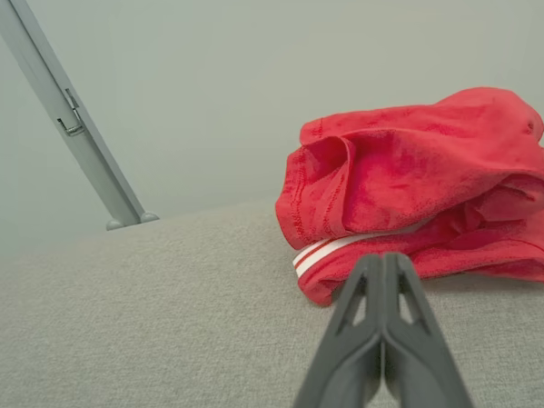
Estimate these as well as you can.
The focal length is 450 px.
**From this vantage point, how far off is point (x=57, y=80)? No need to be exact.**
31 in or so.

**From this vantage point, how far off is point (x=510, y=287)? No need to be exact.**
9 in or so.

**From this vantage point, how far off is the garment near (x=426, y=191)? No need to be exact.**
9 in or so.

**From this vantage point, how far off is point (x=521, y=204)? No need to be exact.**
9 in or so.

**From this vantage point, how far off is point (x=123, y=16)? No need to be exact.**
28 in or so.

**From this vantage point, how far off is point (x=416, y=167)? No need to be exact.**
10 in or so.

